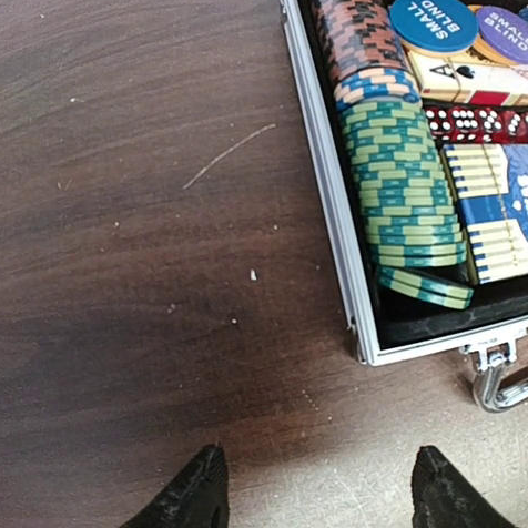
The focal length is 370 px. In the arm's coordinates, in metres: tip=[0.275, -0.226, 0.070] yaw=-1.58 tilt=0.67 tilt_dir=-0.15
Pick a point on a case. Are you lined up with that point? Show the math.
Case: at (396, 328)
Going straight down, the gripper lands at: (302, 428)
Offset right in the picture ~ 0.030 m
Offset up in the picture ~ 0.040 m
Picture right, in the arm's axes = (cos(yaw), sin(yaw)) = (cos(-1.58), sin(-1.58)) = (-0.009, -1.000)
Picture up, in the arm's axes = (-sin(yaw), cos(yaw)) = (1.000, -0.009)
Move = offset right * picture right + offset up * picture up = 0.030 * (-0.009, -1.000) + 0.040 * (1.000, -0.009) = (0.040, -0.030) m
Target = tip + move = (0.275, -0.226) + (0.040, -0.030) = (0.315, -0.256) m
Distance to move = sqrt(0.040**2 + (-0.030)**2) = 0.050 m
Lined up (within 0.02 m)? 0.050 >= 0.02, so no
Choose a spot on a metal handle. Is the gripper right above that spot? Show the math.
Metal handle: at (495, 399)
Going straight down, the gripper lands at: (302, 428)
Offset right in the picture ~ 0.086 m
Offset up in the picture ~ 0.009 m
Picture right, in the arm's axes = (cos(yaw), sin(yaw)) = (cos(-1.58), sin(-1.58)) = (-0.009, -1.000)
Picture up, in the arm's axes = (-sin(yaw), cos(yaw)) = (1.000, -0.009)
Move = offset right * picture right + offset up * picture up = 0.086 * (-0.009, -1.000) + 0.009 * (1.000, -0.009) = (0.008, -0.086) m
Target = tip + move = (0.275, -0.226) + (0.008, -0.086) = (0.283, -0.312) m
Distance to move = sqrt(0.008**2 + (-0.086)**2) = 0.086 m
Lined up (within 0.02 m)? 0.086 >= 0.02, so no
